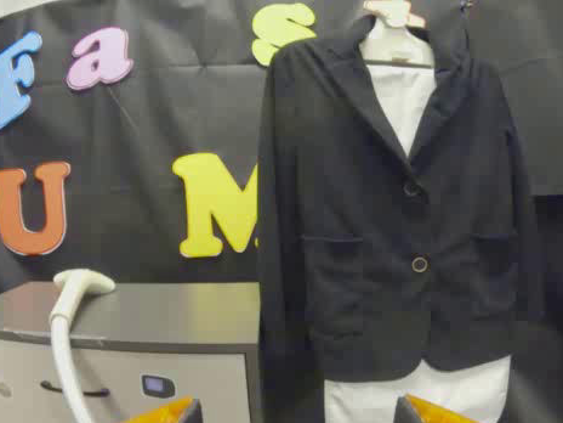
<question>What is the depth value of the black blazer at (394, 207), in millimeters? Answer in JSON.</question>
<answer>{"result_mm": 538}</answer>
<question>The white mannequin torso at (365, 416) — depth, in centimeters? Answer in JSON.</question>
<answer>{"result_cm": 49.1}</answer>
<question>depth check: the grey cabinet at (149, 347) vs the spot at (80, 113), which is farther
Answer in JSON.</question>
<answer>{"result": "spot at (80, 113)"}</answer>
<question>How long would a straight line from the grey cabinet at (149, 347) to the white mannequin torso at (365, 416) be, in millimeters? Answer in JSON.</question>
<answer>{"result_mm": 331}</answer>
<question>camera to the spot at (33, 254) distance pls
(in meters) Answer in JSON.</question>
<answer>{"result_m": 1.022}</answer>
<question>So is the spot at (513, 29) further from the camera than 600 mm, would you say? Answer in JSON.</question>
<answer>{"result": true}</answer>
